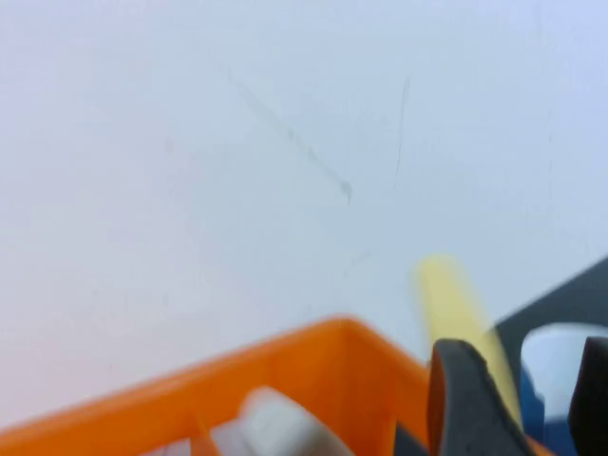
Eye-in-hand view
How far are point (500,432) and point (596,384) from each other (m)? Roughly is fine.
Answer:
About 0.04 meters.
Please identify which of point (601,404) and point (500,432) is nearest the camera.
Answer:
Point (500,432) is nearer the lens.
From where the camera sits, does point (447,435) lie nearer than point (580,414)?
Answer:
Yep.
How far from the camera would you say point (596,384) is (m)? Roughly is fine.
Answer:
I'd say 0.11 meters.
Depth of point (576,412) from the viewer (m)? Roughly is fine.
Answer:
0.11 meters or so.
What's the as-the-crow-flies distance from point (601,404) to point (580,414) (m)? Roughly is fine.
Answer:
The distance is about 0.01 meters.
